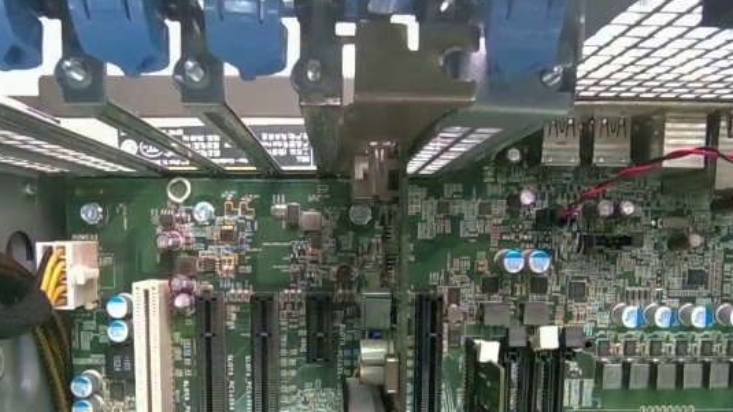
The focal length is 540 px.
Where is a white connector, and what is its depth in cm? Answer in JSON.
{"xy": [80, 277], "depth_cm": 18.4}
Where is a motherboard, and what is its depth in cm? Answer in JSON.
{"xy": [585, 356], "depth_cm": 20.7}
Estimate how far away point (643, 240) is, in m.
0.203
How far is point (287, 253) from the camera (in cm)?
20.3
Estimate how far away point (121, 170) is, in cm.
18.5
